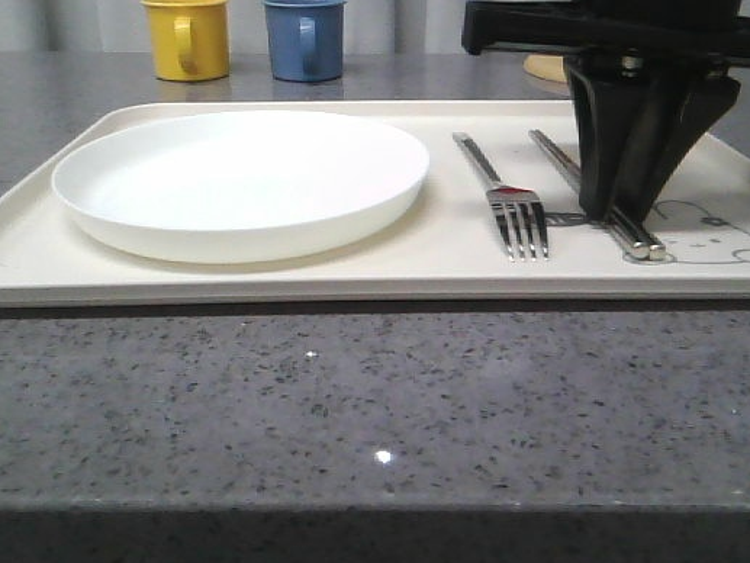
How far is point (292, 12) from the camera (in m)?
0.610
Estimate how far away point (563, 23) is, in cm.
28.2
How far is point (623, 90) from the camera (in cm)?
28.8
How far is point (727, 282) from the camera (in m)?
0.262
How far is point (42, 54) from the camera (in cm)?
78.7
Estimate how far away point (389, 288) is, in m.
0.261
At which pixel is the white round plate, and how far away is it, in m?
(118, 189), 0.376 m
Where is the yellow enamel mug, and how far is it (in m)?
(187, 31), 0.606 m
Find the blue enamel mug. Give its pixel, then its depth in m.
(305, 32), 0.600 m
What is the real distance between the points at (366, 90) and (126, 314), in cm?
55.8
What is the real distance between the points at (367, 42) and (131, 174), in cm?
42.8
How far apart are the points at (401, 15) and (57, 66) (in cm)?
40.5
